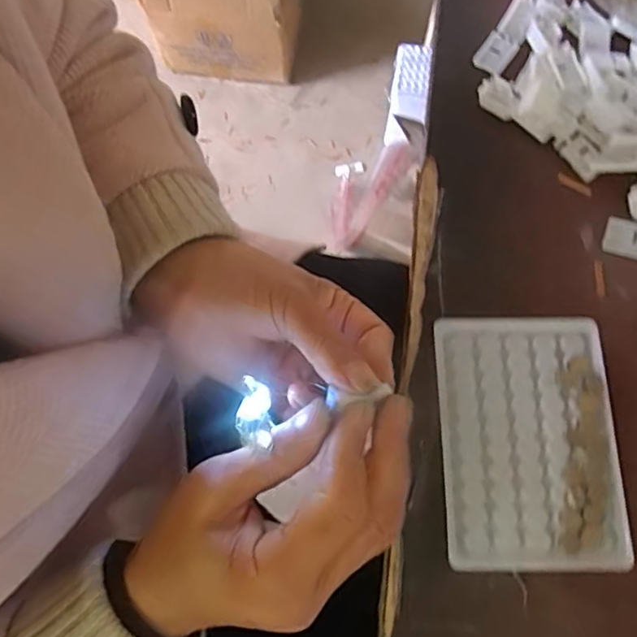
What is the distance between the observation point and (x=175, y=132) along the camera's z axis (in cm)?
33.5

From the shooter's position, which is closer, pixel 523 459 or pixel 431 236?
pixel 523 459

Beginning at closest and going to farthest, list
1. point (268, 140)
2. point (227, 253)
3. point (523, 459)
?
1. point (227, 253)
2. point (523, 459)
3. point (268, 140)

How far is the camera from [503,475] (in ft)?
1.029

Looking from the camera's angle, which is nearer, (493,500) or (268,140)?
(493,500)

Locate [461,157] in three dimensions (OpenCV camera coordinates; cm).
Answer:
(9.4, -10.7, 37.6)

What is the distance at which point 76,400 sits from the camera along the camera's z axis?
241 millimetres

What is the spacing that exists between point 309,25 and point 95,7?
107.3 cm

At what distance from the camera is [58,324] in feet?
0.829

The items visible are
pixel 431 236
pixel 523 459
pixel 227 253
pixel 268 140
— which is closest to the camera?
pixel 227 253

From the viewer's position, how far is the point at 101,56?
33.9cm

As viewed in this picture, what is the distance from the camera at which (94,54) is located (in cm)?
33.7

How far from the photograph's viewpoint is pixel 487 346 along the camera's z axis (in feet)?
1.104

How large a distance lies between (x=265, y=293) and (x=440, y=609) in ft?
0.598

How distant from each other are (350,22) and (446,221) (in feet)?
3.567

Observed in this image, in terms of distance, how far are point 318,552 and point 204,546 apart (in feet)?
0.156

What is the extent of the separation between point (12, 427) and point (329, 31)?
1278 millimetres

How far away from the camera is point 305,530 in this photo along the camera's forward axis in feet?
0.730

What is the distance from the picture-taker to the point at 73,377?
9.71 inches

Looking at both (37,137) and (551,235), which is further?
(551,235)

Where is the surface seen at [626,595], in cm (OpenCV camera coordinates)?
(15.7, 14.1, 30.2)

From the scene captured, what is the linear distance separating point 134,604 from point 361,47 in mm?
1256

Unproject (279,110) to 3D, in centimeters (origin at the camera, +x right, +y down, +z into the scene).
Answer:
(-8.3, -44.6, 121.7)
